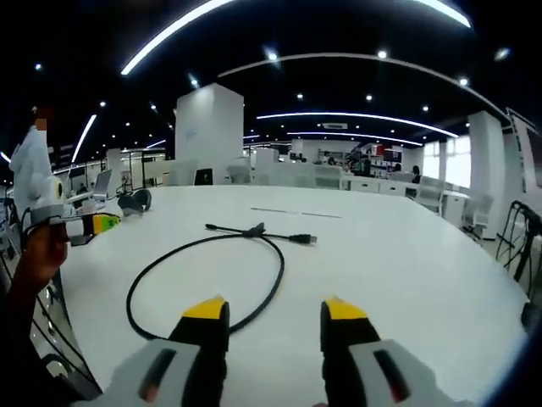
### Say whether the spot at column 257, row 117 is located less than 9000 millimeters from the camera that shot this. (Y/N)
Y

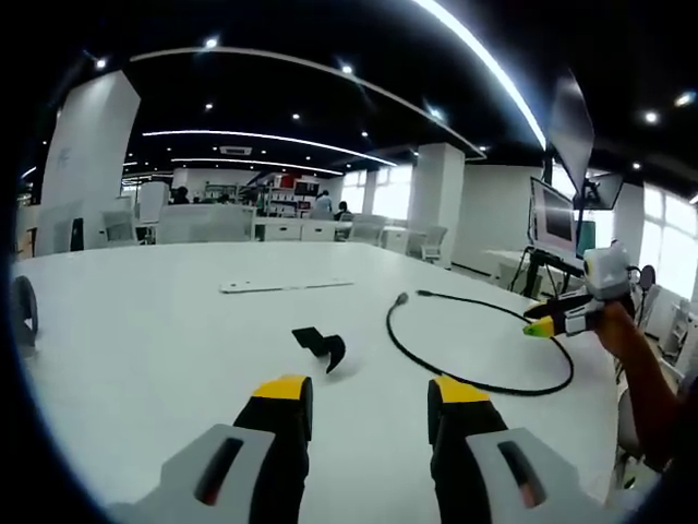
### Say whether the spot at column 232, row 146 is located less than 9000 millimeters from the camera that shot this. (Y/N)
Y

